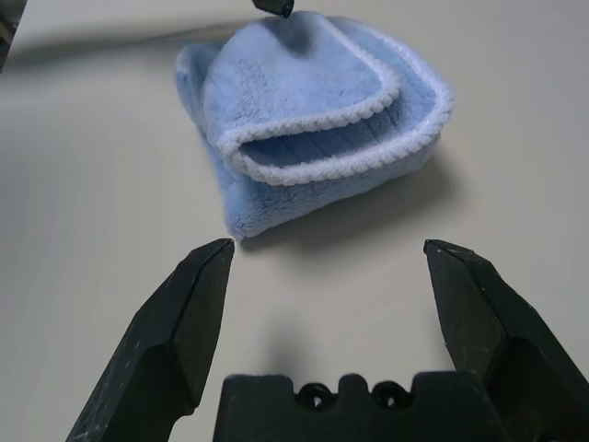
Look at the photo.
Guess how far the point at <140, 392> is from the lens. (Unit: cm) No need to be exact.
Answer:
7 centimetres
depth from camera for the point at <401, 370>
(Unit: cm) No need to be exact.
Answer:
14 centimetres
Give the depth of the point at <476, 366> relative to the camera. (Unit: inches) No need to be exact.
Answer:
3 inches
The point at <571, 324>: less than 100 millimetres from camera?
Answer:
no
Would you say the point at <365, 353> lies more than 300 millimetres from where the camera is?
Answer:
no
